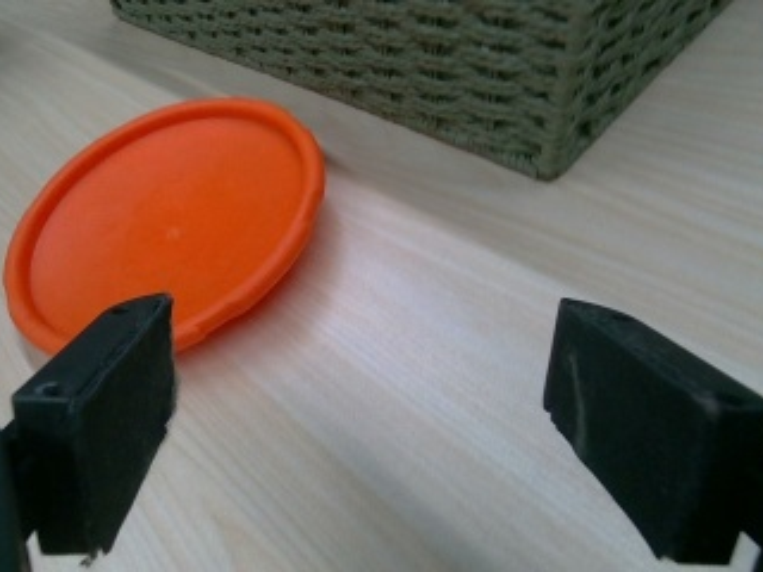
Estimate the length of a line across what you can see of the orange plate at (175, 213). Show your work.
Real size ≈ 14.5 cm
Edge pixels: (17, 325), (311, 135)
Size in the image = √((311 − 17)² + (325 − 135)²) = 350 px
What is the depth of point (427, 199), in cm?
22.5
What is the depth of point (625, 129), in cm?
22.5
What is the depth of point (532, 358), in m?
0.171
